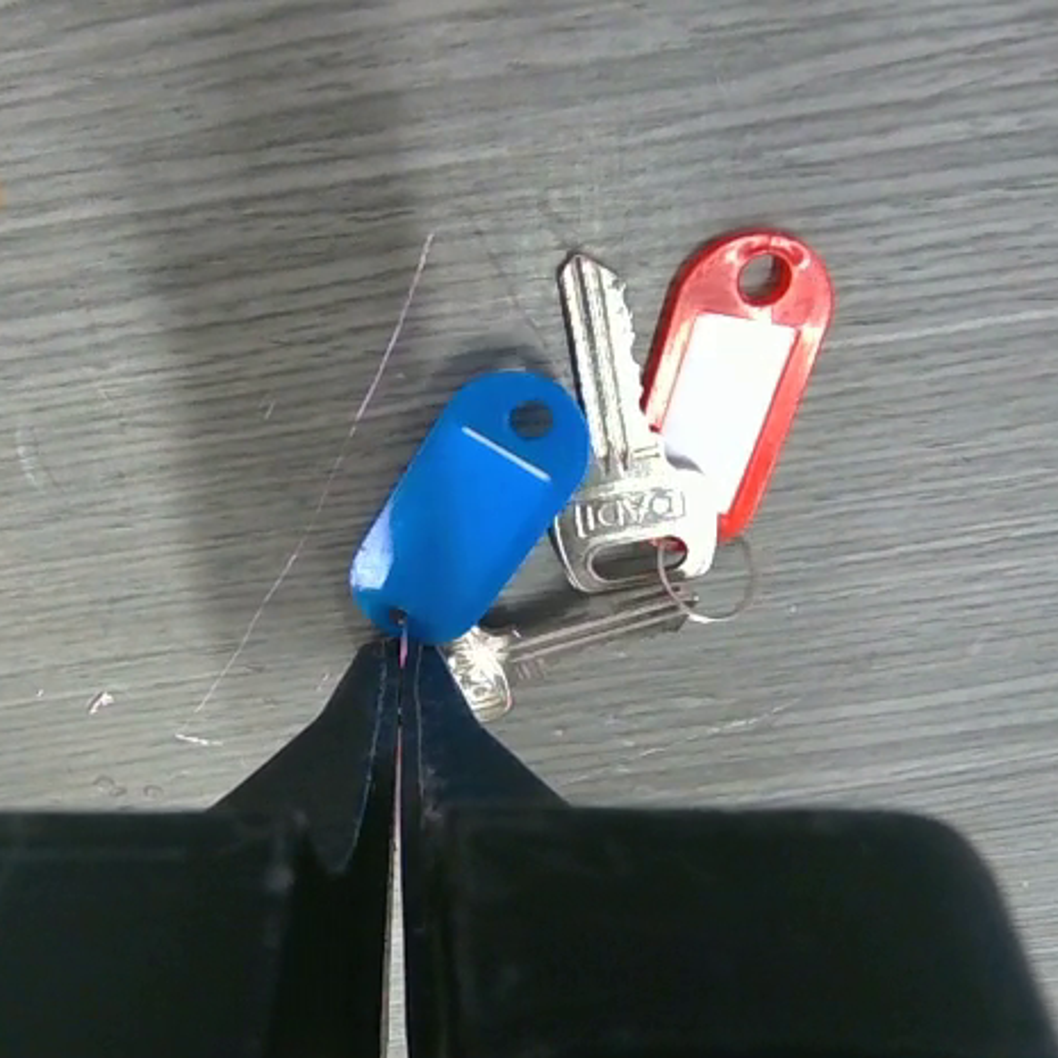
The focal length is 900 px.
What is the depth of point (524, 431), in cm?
12.6
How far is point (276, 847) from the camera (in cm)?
4.0
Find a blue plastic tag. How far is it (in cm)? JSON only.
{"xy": [499, 465], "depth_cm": 12.5}
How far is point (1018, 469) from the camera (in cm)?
14.0
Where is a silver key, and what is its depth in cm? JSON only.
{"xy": [635, 499], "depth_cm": 13.4}
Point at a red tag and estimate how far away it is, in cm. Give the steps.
Pixel: (736, 346)
Opposite edges: (650, 350), (798, 404)
Size in pixels = sqrt((798 - 650)^2 + (404 - 350)^2) = 158 px
Physical size: about 2.3 cm
Depth = focal length * physical size / size in pixels = 900 * 2.3 / 158 = 13.1 cm
